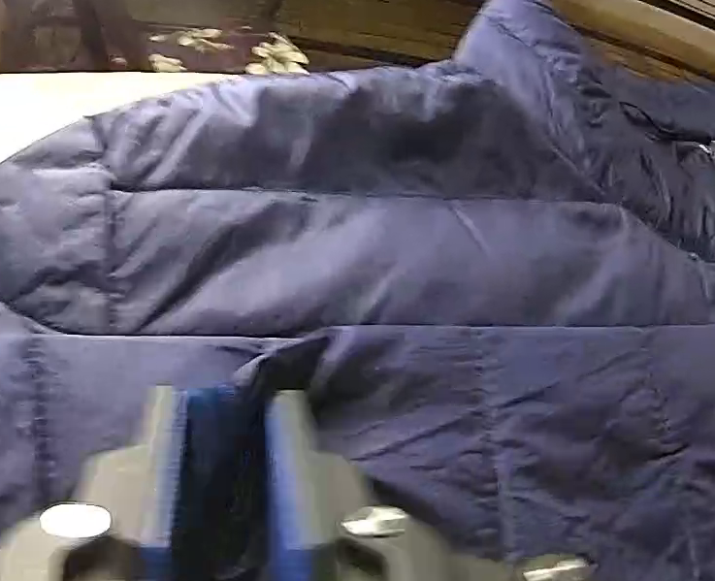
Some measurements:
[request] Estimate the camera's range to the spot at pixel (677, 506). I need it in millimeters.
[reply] I'd say 133 mm.
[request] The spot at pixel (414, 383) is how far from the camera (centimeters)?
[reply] About 14.2 cm from the camera.
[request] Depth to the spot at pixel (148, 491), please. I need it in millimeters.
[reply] Maybe 78 mm.
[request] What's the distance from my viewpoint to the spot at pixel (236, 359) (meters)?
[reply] 0.140 m from the camera.
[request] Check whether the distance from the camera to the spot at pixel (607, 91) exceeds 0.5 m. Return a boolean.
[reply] false
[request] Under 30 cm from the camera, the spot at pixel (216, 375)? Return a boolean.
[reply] true
